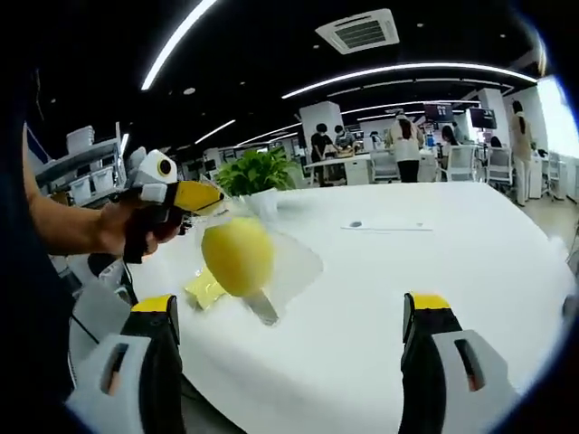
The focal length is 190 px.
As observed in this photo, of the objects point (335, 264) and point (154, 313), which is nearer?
point (154, 313)

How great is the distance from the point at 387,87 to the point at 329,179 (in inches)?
133.32

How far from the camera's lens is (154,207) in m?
0.180

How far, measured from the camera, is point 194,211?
0.580 feet

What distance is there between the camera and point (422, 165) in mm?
2334

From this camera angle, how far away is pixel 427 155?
7.444 ft

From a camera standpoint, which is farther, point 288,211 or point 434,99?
point 434,99

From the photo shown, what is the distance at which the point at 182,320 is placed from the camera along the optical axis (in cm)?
30.9

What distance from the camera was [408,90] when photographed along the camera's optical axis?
398.7cm

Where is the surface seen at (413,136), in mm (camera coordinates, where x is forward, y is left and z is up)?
(2016, -1639, 1042)

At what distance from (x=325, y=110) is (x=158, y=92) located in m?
4.485

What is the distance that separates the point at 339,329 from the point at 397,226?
0.384 m

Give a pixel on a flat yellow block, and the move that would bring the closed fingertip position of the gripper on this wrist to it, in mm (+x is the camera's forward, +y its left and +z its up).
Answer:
(205,291), offset (220, 191, -108)

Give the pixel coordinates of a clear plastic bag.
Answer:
(285, 258)

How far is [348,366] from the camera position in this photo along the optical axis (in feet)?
0.588

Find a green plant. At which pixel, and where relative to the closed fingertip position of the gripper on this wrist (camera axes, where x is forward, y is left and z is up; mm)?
[257,172], offset (649, 154, 229)

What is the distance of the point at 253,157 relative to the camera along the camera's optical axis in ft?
2.497

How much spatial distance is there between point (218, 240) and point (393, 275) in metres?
0.332

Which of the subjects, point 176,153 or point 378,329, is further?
point 176,153

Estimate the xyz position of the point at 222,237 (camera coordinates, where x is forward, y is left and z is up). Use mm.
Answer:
(148, 57, -19)
